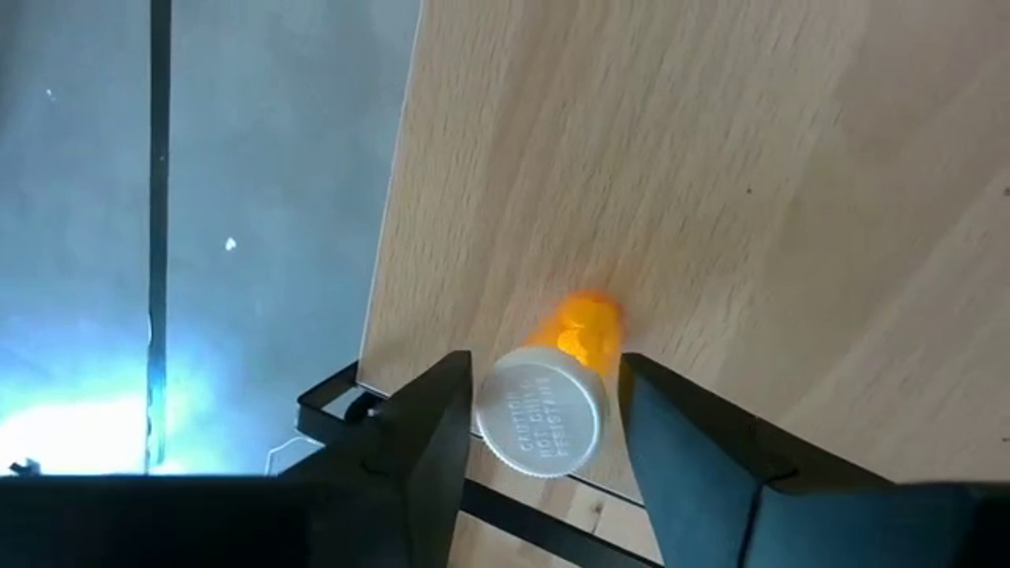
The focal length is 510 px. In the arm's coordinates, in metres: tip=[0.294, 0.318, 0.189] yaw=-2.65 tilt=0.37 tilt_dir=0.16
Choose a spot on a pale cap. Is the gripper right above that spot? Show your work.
Pale cap: at (542, 414)
Where the gripper would land: (555, 377)
Offset right in the image ≈ 0.000 m
Offset up in the image ≈ -0.004 m
Image right, in the arm's axes = (cos(yaw), sin(yaw)) = (cos(-2.65), sin(-2.65)) = (-0.882, -0.472)
Image up, in the arm's axes = (-sin(yaw), cos(yaw)) = (0.472, -0.882)
Move = offset right × image right + offset up × image up = 0.000 × (-0.882, -0.472) + (-0.004) × (0.472, -0.882) = (-0.002, 0.004) m
Goal = tip + move = (0.294, 0.318) + (-0.002, 0.004) = (0.292, 0.322) m
Length of the move = √((-0.002)² + 0.004²) = 0.004 m
Lined up (within 0.02 m)? 0.004 < 0.02, so yes
